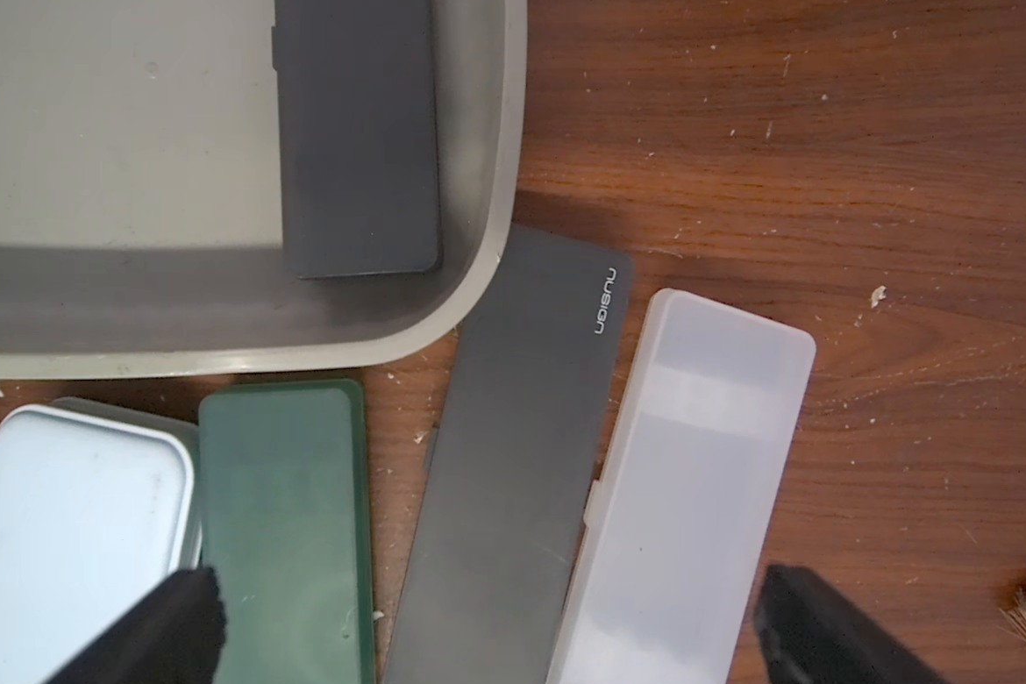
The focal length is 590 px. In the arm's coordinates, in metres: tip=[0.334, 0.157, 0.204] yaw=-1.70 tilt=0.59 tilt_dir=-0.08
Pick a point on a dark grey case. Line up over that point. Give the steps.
Dark grey case: at (518, 436)
Where the gripper would land: (473, 446)
Offset right in the picture ≈ 0.020 m
Offset up in the picture ≈ 0.005 m
Picture right, in the arm's axes = (cos(yaw), sin(yaw)) = (cos(-1.70), sin(-1.70)) = (-0.129, -0.992)
Picture up, in the arm's axes = (-sin(yaw), cos(yaw)) = (0.992, -0.129)
Move = offset right × picture right + offset up × picture up = 0.020 × (-0.129, -0.992) + 0.005 × (0.992, -0.129) = (0.002, -0.020) m
Goal = tip + move = (0.334, 0.157) + (0.002, -0.020) = (0.336, 0.137) m
Distance to move = √(0.002² + (-0.020)²) = 0.02010 m
Lined up before the move (within 0.02 m)? 0.02010 ≥ 0.02, so no
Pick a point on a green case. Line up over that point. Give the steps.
Green case: at (284, 451)
Where the gripper would land: (473, 446)
Offset right in the picture ≈ -0.082 m
Offset up in the picture ≈ -0.003 m
Picture right, in the arm's axes = (cos(yaw), sin(yaw)) = (cos(-1.70), sin(-1.70)) = (-0.129, -0.992)
Picture up, in the arm's axes = (-sin(yaw), cos(yaw)) = (0.992, -0.129)
Move = offset right × picture right + offset up × picture up = -0.082 × (-0.129, -0.992) + (-0.003) × (0.992, -0.129) = (0.008, 0.082) m
Goal = tip + move = (0.334, 0.157) + (0.008, 0.082) = (0.342, 0.239) m
Distance to move = √(0.008² + 0.082²) = 0.082 m
Lined up before the move (within 0.02 m)? 0.082 ≥ 0.02, so no
